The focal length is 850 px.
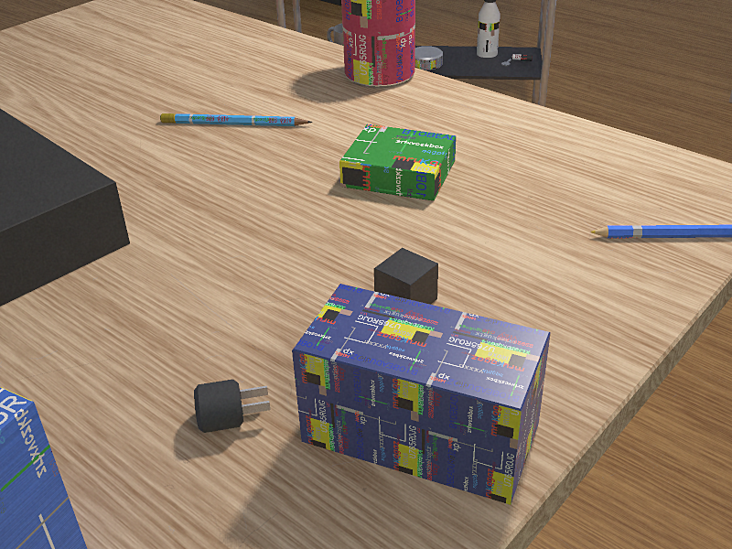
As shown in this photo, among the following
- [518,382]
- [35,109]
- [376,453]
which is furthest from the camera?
[35,109]

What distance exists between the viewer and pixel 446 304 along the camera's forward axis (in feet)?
1.93

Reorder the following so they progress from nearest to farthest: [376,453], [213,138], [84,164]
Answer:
1. [376,453]
2. [84,164]
3. [213,138]

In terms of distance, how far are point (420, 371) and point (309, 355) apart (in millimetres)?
59

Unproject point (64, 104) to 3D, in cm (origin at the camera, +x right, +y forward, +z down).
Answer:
(-30.6, 86.7, -17.2)

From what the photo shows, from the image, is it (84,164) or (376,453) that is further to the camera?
(84,164)

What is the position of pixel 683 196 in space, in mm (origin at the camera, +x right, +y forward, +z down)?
(258, 692, -64)

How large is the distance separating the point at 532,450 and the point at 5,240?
0.38 m

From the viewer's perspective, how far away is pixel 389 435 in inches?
17.95

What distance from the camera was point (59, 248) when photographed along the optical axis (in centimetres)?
61.5

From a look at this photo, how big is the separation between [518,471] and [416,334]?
90 mm

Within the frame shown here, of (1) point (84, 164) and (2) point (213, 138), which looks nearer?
(1) point (84, 164)

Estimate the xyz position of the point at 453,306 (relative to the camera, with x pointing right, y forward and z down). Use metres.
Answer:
(0.060, 0.587, 0.022)

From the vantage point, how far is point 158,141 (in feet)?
2.61

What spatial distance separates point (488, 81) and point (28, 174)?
2.34 metres

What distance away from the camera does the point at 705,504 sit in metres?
1.42

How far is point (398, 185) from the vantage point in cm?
69.9

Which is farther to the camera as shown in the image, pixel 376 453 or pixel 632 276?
pixel 632 276

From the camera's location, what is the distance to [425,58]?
7.025 ft

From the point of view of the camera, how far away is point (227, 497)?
1.509 feet

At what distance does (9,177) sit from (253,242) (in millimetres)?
186

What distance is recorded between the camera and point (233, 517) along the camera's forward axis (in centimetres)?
44.9

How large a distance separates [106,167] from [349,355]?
409mm
